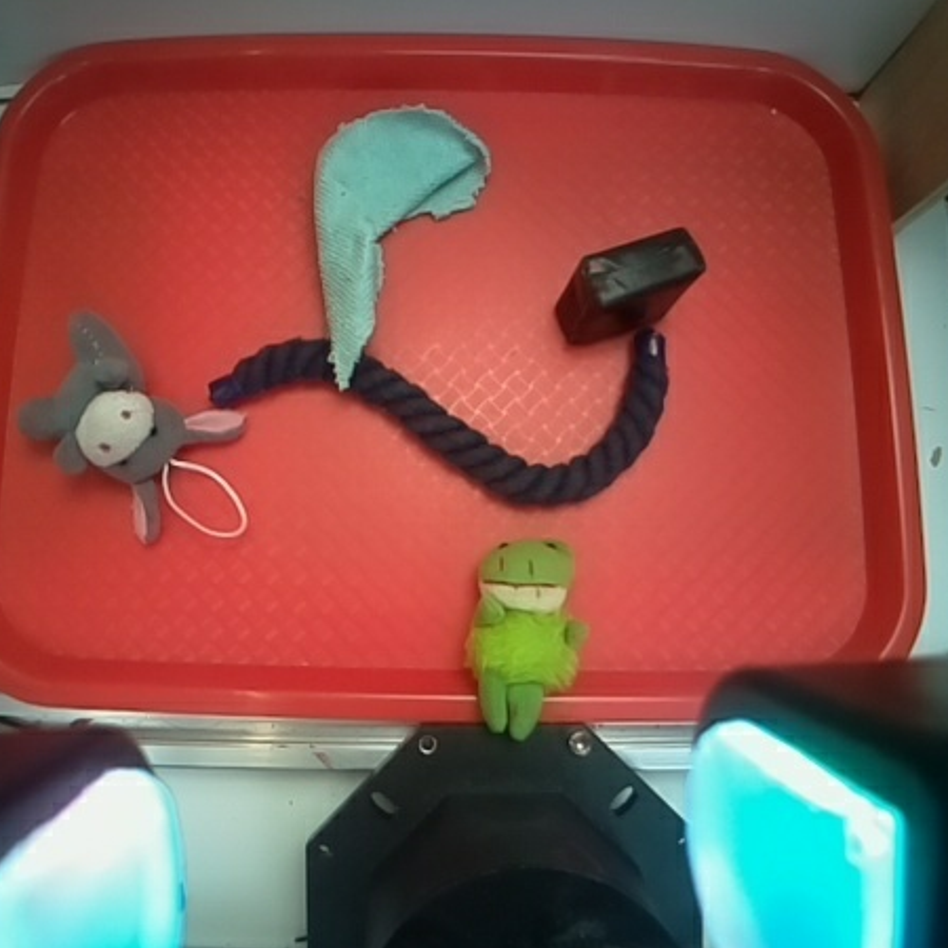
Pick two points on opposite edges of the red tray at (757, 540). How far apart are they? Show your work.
Real span ~ 29.6 cm
Opposite edges: (430, 38), (430, 719)
Span in the image = 719 - 38 = 681 px
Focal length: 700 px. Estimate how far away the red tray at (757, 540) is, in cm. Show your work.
Distance = focal length * real span / span in the image = 700 * 29.6 / 681 = 30.4 cm
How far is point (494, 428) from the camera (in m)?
0.298
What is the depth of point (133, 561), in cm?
29.0
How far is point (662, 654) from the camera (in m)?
0.288
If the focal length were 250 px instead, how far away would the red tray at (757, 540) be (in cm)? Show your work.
Distance = focal length * real span / span in the image = 250 * 29.6 / 681 = 10.9 cm
